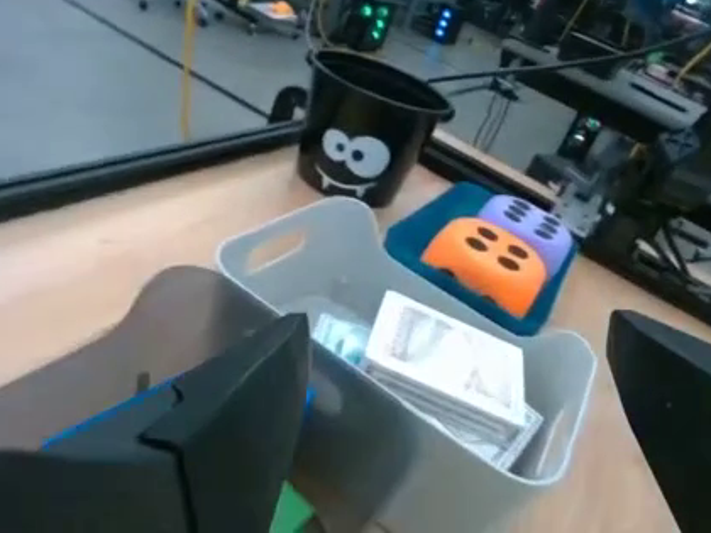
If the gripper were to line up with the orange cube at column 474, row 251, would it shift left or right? Right, no doubt.
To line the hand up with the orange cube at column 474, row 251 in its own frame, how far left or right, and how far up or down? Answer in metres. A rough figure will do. The gripper should go 0.04 metres right and 0.08 metres down.
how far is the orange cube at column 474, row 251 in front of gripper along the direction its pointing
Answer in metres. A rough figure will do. The orange cube at column 474, row 251 is 0.25 metres ahead.
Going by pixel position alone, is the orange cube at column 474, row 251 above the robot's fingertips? Yes.
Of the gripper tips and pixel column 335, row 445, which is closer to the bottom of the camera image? Pixel column 335, row 445 is nearer the bottom of the camera image than the gripper tips.
